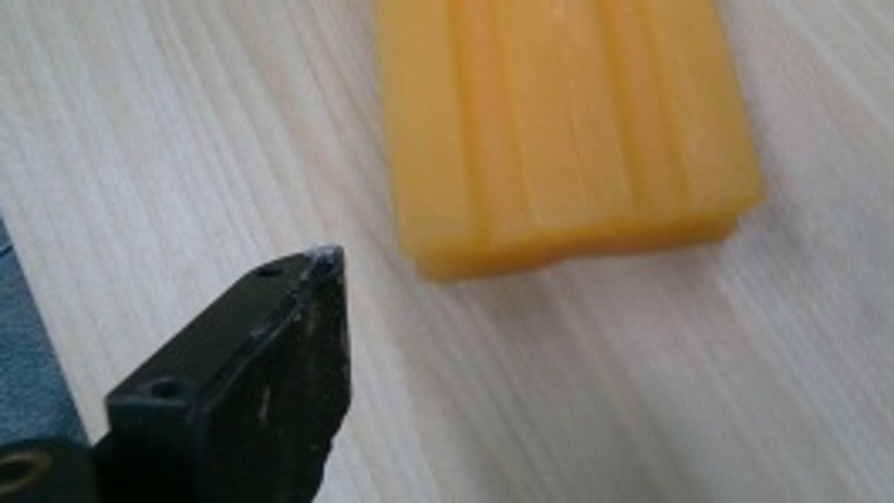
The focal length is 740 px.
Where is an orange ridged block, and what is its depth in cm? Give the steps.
Location: (575, 150)
Edges: (379, 56), (718, 24)
Span in the image = sqrt((718 - 379)^2 + (56 - 24)^2) = 341 px
Actual span: about 7.0 cm
Distance = focal length * actual span / span in the image = 740 * 7.0 / 341 = 15.2 cm
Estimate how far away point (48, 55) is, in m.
0.184
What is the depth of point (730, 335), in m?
0.162
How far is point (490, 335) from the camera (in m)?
0.163
